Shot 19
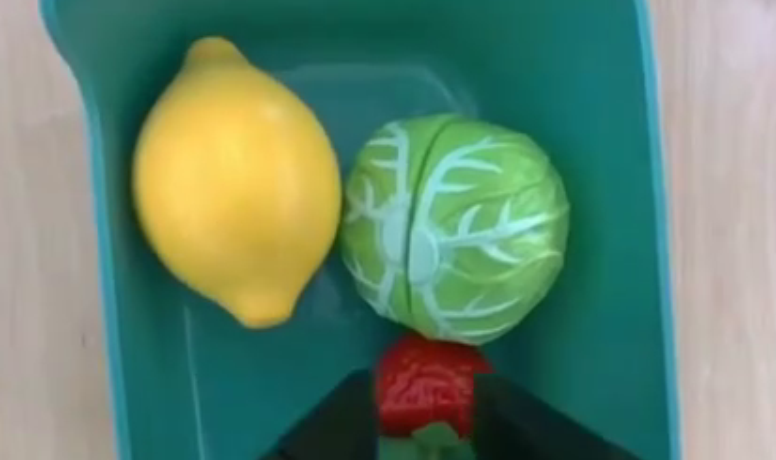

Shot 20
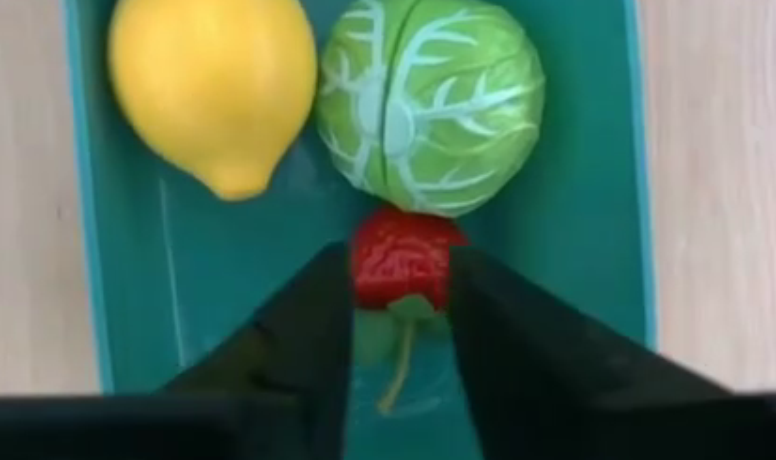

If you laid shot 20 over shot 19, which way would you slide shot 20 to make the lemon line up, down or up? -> Down.
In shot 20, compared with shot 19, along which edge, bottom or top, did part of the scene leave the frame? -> Top.
